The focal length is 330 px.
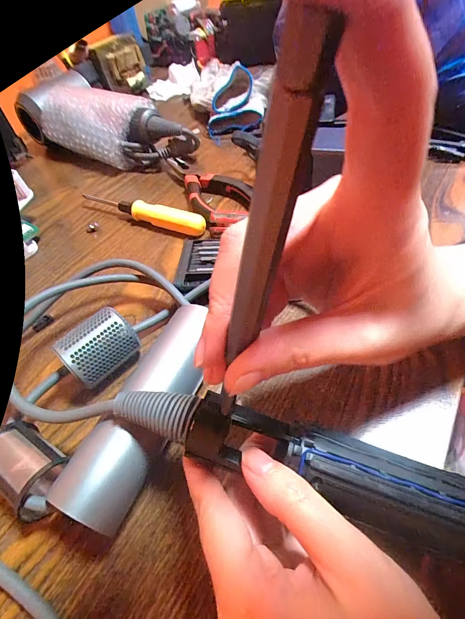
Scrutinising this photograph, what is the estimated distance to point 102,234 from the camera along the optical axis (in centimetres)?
34.2

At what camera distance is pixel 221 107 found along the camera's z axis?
17.85 inches

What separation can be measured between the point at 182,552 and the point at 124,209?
30.7 cm

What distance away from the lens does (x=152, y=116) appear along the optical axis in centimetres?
38.6

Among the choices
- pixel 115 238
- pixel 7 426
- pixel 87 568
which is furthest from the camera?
pixel 115 238

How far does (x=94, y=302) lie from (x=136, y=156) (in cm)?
22.2

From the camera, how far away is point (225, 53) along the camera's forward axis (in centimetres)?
75.3

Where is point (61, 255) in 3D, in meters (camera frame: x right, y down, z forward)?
(-0.168, -0.053, 0.327)

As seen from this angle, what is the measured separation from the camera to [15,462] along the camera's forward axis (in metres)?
0.174

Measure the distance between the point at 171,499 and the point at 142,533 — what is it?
2.0 cm

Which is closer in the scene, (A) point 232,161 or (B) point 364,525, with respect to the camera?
(B) point 364,525

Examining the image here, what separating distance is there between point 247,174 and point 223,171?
0.031 meters

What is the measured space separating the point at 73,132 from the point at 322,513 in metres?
0.491

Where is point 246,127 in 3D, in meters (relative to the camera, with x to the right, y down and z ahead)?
(0.019, -0.244, 0.446)

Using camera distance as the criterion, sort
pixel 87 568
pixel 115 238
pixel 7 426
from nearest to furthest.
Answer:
pixel 87 568 → pixel 7 426 → pixel 115 238

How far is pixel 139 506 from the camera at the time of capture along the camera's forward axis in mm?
180

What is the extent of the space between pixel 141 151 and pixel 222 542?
41.2 cm

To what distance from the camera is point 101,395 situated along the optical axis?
22.6 centimetres

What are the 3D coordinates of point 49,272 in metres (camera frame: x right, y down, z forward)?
(-0.171, -0.035, 0.311)

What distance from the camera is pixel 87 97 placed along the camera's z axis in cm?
42.4

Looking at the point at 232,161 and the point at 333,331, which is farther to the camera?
the point at 232,161

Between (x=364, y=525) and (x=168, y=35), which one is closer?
(x=364, y=525)

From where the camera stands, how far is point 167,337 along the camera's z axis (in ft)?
0.727
